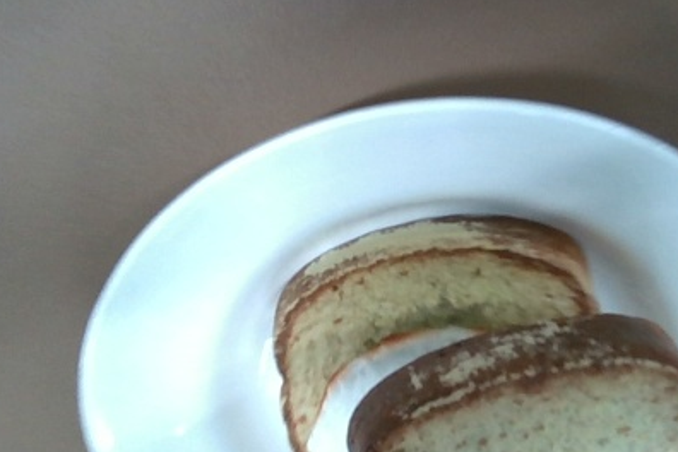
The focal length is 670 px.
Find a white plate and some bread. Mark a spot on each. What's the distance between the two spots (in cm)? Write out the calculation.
White plate: at (184, 434), depth ~ 22.2 cm
Bread: at (457, 271), depth ~ 18.8 cm
Gap in the image plane ~ 10.6 cm
Depth gap = 22.2 - 18.8 = 3.4 cm
Total distance = sqrt(gap in the image plane**2 + depth gap**2) = sqrt(10.6**2 + 3.4**2) = 11.1 cm
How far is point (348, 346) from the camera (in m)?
0.187
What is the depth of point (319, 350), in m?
0.188
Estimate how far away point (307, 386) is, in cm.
18.8
